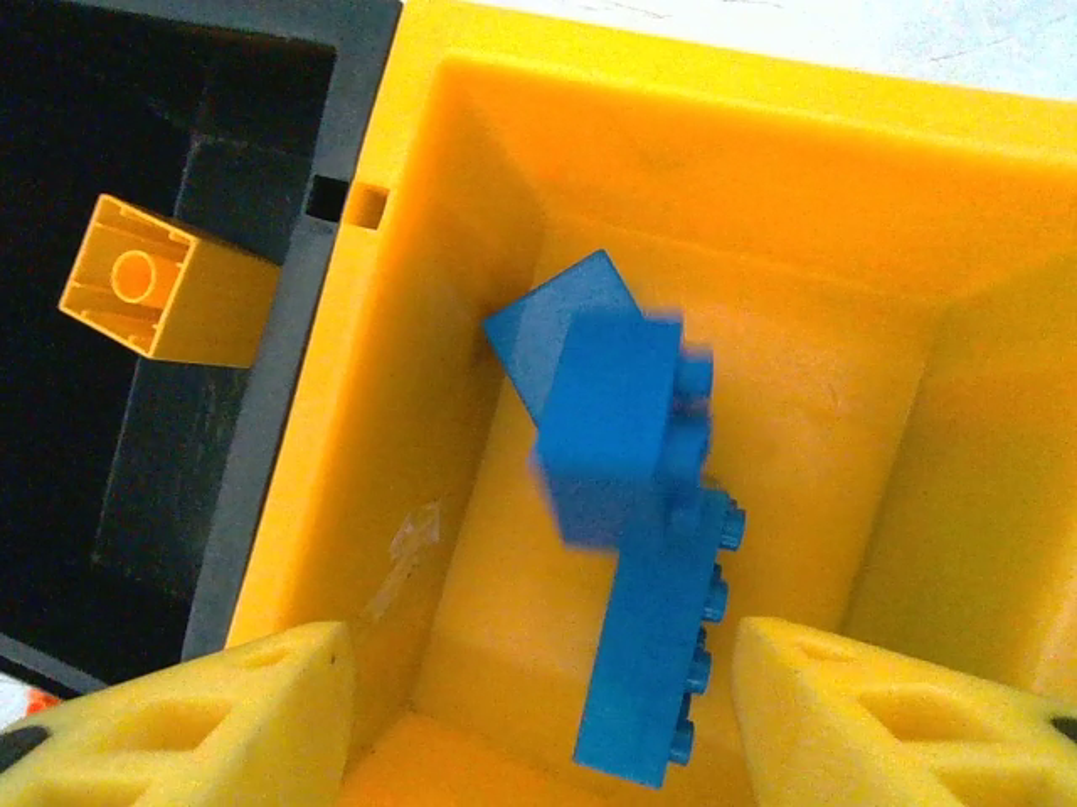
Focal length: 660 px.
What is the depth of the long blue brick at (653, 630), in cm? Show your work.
Actual size ≈ 2.1 cm
Endpoints: (605, 620), (703, 642)
Size in pixels = √((703 - 605)² + (642 - 620)²) = 100 px
Distance from the camera = focal length × actual size / size in pixels = 660 × 2.1 / 100 = 13.9 cm
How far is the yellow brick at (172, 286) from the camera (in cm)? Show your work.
Actual size ≈ 3.3 cm
Endpoints: (143, 357), (194, 234)
Size in pixels = √((194 - 143)² + (357 - 234)²) = 133 px
Distance from the camera = focal length × actual size / size in pixels = 660 × 3.3 / 133 = 16.4 cm
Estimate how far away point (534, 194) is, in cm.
15.4
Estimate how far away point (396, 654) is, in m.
0.16
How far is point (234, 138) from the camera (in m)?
0.20
